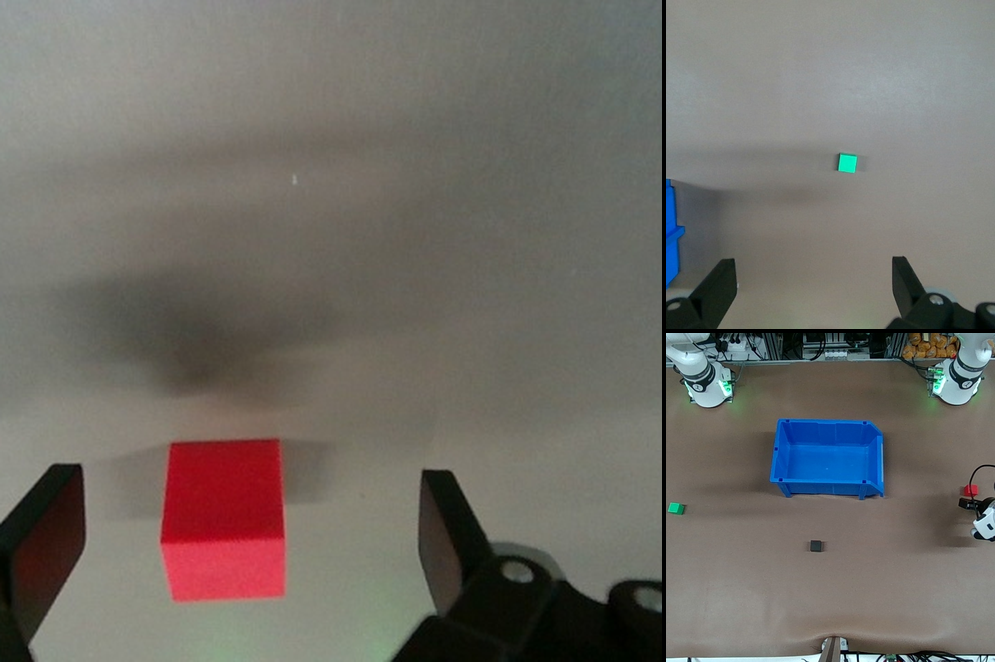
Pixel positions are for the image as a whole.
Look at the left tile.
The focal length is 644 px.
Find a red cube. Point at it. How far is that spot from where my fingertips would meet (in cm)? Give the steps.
Where the fingertips would meet: pixel (251, 514), depth ≈ 16.4 cm
Red cube: pixel (224, 518), depth ≈ 18.2 cm
Ahead = object depth − fingertip depth = 18.2 − 16.4 = 1.8 cm
Right of the fingertips ≈ -0.9 cm
Down from the fingertips ≈ 0.8 cm
Total distance = √(ahead² + right² + down²) = √(1.8² + (-0.9)² + 0.8²) = 2.2 cm
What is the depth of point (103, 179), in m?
0.140
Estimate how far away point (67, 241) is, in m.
0.149
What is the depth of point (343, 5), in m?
0.119
